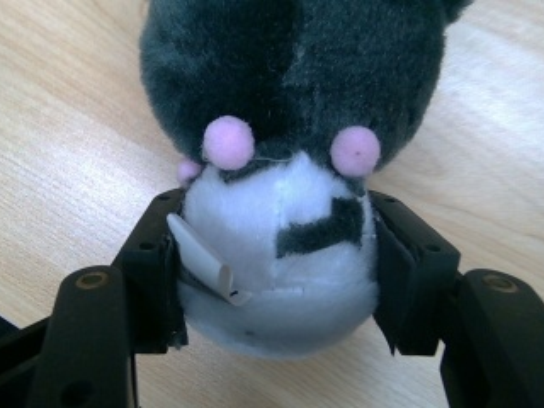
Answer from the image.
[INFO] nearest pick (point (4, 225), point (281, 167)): Point (281, 167).
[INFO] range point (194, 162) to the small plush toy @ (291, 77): 0.029 meters.
